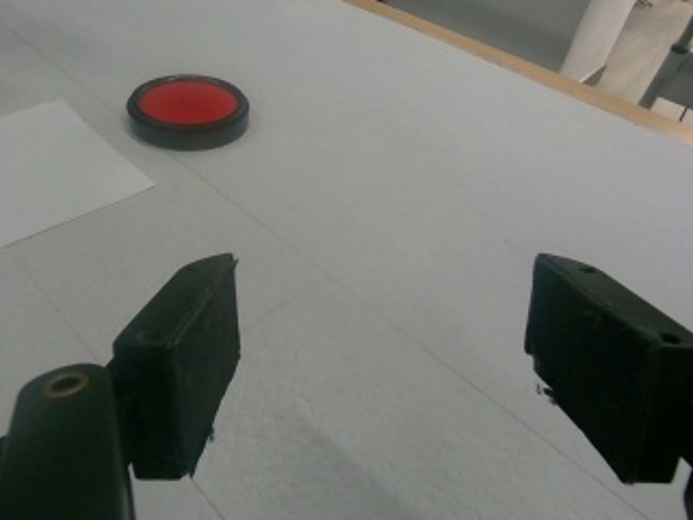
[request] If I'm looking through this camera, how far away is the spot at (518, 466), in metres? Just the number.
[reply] 0.156
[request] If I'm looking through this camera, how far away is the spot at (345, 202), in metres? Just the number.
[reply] 0.245
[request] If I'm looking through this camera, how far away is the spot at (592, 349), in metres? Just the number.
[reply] 0.082
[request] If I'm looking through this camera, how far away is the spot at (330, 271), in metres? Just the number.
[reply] 0.208
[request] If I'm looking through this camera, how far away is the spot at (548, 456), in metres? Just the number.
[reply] 0.160
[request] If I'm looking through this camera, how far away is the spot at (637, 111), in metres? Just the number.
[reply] 0.431
